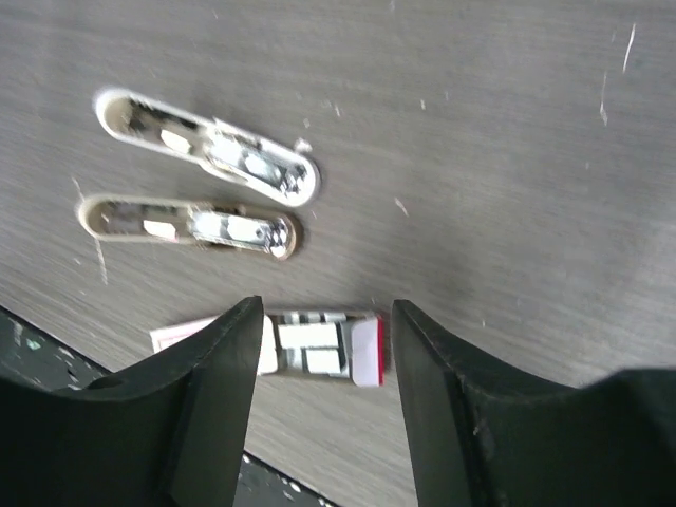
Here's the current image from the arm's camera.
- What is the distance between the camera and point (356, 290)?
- About 0.226 m.
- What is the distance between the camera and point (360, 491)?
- About 0.237 m.
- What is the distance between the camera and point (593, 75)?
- About 0.177 m.
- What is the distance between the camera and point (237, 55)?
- About 0.241 m.
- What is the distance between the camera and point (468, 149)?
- About 0.199 m.
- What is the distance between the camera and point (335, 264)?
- About 0.230 m.
